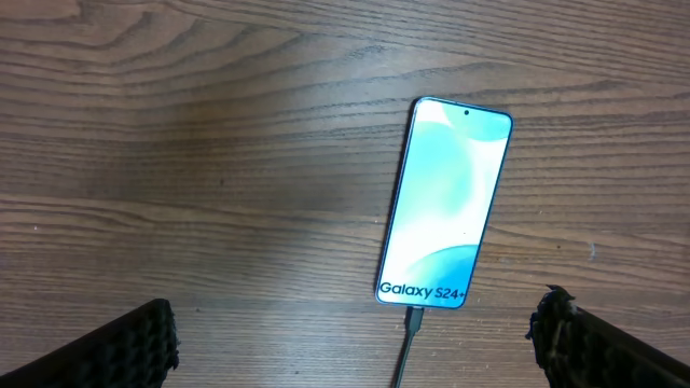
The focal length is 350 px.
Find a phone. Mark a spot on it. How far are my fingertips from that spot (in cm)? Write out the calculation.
Where the fingertips would meet: at (342, 318), depth ≈ 9.5 cm
Phone: at (458, 133), depth ≈ 24.7 cm
Ahead = object depth − fingertip depth = 24.7 − 9.5 = 15.2 cm
Right of the fingertips ≈ 8.0 cm
Down from the fingertips ≈ -7.7 cm
Distance = √(ahead² + right² + down²) = √(15.2² + 8.0² + (-7.7)²) = 18.8 cm
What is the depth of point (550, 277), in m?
0.298
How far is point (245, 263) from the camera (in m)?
0.259
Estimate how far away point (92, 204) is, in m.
0.235
